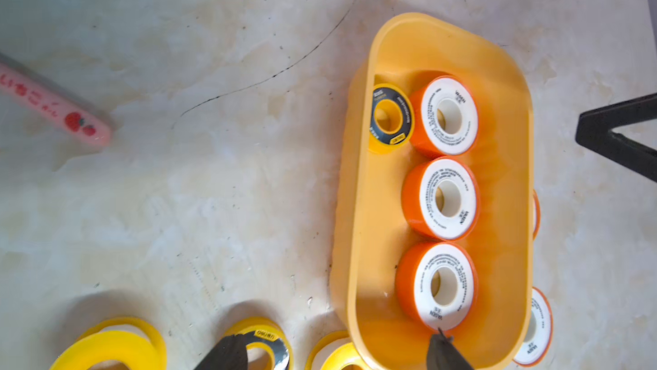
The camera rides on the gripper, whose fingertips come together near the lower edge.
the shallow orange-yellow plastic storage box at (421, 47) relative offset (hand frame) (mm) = right: 77; up: 69; forward: 211
